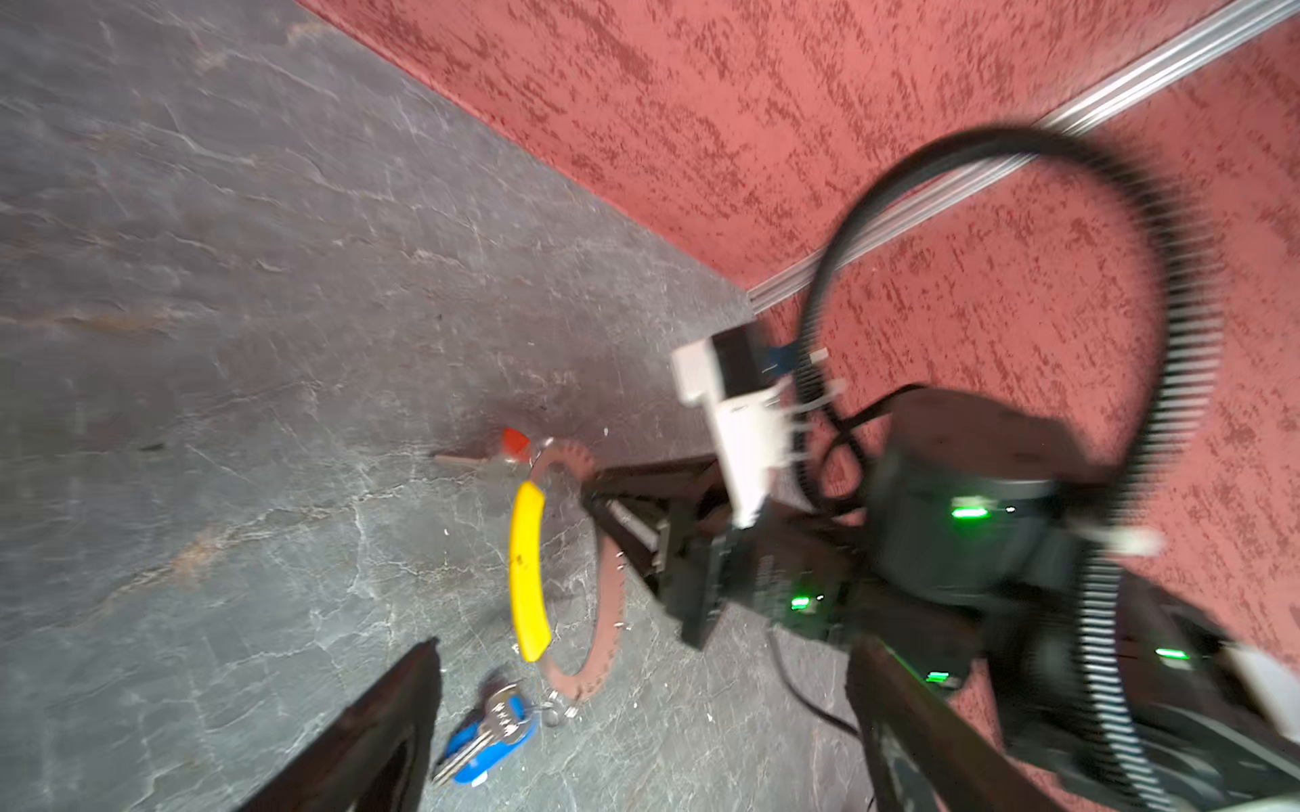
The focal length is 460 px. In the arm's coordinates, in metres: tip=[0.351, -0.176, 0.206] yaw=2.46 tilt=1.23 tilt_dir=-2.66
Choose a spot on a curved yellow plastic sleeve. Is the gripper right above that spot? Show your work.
Curved yellow plastic sleeve: pixel (530, 500)
Spot straight below the gripper: (307, 703)
Error right in the image ≈ 0.054 m
Error up in the image ≈ 0.086 m
Image right, in the arm's axes = (cos(yaw), sin(yaw)) = (cos(2.46), sin(2.46)) = (-0.777, 0.630)
Image up, in the arm's axes = (-sin(yaw), cos(yaw)) = (-0.630, -0.777)
Move = error right * image right + error up * image up = 0.054 * (-0.777, 0.630) + 0.086 * (-0.630, -0.777) = (-0.096, -0.033) m
Goal = tip + move = (0.351, -0.176) + (-0.096, -0.033) = (0.255, -0.209) m
Distance to move = sqrt((-0.096)^2 + (-0.033)^2) = 0.102 m
Lined up (within 0.02 m)? 0.102 >= 0.02, so no
